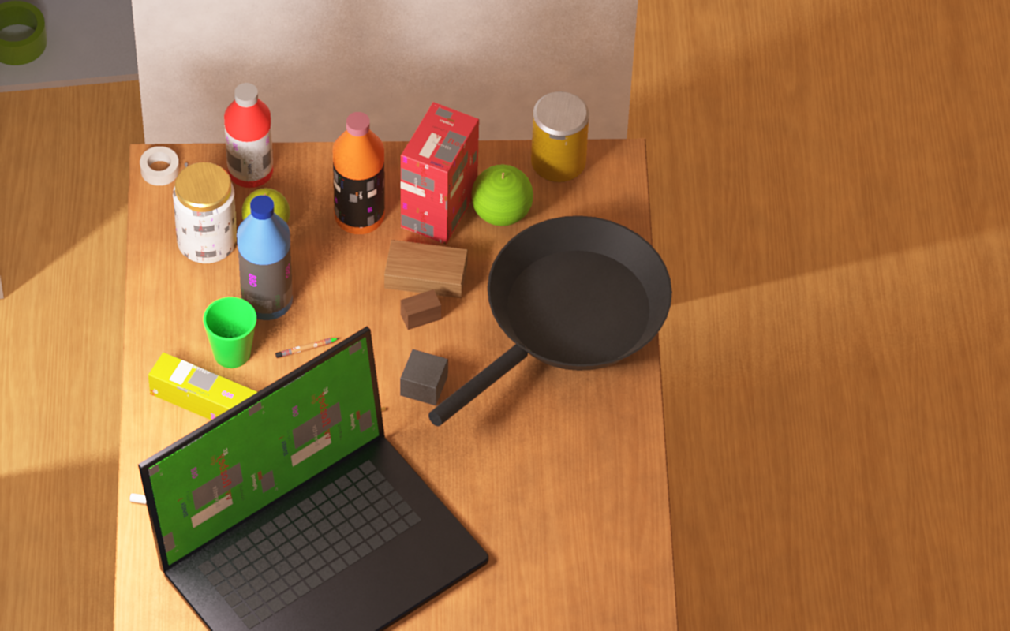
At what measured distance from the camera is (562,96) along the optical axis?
4.876 meters

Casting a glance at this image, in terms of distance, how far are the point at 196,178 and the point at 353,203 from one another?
0.212 m

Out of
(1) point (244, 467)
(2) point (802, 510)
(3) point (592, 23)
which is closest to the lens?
(1) point (244, 467)

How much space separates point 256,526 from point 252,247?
0.358 m

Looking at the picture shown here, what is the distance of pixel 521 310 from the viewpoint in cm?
480.6

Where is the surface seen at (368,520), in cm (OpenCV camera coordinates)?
(-17.1, 25.6, 460.6)

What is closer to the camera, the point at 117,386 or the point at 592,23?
the point at 592,23

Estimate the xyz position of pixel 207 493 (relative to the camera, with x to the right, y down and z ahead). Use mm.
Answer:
(-365, 218, 4514)

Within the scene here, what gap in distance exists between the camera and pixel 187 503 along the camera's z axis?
4501 millimetres

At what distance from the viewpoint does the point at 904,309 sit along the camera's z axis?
19.336 feet

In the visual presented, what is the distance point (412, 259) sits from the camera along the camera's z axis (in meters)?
4.815

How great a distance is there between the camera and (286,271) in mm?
4729

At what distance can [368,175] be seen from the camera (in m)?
4.775

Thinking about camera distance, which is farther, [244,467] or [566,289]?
[566,289]

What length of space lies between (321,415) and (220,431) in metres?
0.162

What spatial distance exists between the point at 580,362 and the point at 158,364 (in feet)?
1.779

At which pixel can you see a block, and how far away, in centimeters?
[420, 309], 476.8 centimeters

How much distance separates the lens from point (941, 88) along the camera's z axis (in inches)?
242.32
